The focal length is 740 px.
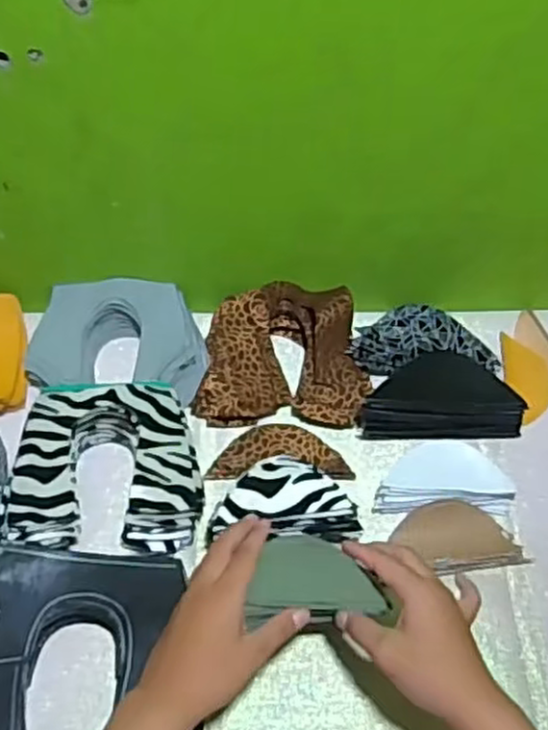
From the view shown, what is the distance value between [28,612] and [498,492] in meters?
0.40

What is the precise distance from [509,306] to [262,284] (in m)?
0.25

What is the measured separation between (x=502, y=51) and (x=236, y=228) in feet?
0.88

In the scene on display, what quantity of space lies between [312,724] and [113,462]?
278mm

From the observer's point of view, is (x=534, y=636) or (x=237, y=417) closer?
(x=534, y=636)

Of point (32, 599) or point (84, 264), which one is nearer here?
point (32, 599)

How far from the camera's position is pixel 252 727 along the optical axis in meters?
0.56

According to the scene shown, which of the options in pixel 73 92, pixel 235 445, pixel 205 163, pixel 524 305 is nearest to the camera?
pixel 73 92

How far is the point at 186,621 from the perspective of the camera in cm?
49.4

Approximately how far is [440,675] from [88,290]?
1.520ft

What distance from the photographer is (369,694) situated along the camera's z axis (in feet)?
1.89

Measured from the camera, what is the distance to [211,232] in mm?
677

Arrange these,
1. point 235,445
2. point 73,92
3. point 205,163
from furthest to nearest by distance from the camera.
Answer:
point 235,445 → point 205,163 → point 73,92

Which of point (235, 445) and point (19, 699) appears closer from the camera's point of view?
point (19, 699)

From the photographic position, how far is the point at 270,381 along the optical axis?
0.70m

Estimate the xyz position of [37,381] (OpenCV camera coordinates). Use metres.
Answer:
(-0.223, 0.015, 0.703)

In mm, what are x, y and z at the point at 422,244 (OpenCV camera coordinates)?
(136, -110, 679)

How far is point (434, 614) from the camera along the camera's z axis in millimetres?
483

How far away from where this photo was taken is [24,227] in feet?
2.20

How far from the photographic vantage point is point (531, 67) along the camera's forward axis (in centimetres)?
53.3

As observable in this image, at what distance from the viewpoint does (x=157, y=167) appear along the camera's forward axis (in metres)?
0.60

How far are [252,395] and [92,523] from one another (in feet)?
0.60

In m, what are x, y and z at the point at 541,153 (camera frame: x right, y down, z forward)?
(0.217, -0.172, 0.600)
